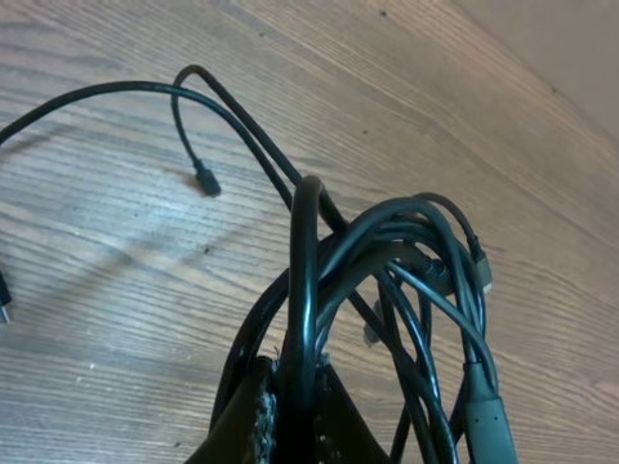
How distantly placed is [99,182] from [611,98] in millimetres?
659

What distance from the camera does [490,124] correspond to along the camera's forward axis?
510mm

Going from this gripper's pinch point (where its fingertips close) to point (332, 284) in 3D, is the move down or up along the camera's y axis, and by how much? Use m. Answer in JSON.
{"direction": "up", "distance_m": 0.021}

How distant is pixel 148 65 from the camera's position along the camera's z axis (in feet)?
0.993

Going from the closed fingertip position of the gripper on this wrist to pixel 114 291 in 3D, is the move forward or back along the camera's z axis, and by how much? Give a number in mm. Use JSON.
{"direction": "forward", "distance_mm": 185}

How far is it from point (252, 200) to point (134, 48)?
0.140 metres

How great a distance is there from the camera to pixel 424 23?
462mm

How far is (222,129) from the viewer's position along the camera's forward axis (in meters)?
0.329

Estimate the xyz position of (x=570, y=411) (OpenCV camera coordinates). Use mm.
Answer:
(346, 239, 558)

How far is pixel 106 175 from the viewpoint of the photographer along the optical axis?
0.283 m

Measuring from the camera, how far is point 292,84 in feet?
1.200

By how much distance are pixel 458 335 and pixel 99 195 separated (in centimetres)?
37.4

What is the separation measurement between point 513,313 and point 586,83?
0.331 meters

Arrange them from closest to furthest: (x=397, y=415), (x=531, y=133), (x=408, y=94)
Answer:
(x=397, y=415)
(x=408, y=94)
(x=531, y=133)

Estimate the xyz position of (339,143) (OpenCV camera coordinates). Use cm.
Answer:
(2.8, -8.2, 38.8)

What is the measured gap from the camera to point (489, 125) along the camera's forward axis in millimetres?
508

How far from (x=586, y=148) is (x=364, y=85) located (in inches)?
16.48

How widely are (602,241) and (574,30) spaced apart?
0.315 metres

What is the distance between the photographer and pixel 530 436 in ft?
1.671

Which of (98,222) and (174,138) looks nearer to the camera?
(98,222)

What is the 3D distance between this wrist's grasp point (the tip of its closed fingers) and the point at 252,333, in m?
0.016

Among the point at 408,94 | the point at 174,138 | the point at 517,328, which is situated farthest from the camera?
the point at 517,328

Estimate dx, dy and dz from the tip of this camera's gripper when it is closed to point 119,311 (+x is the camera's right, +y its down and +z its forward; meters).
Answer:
(-0.126, 0.020, 0.186)

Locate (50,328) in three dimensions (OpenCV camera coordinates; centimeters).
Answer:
(-16.4, 6.1, 25.9)

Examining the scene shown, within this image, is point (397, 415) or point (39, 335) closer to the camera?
point (39, 335)

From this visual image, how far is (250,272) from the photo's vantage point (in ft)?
1.094

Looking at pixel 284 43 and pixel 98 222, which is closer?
pixel 98 222
